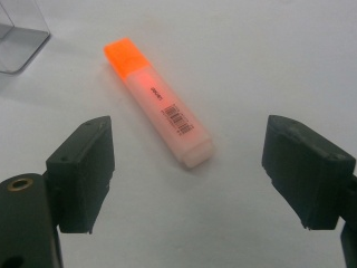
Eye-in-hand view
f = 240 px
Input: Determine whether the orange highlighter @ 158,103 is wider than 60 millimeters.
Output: Nope.
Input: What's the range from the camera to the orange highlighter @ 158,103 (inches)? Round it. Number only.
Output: 6
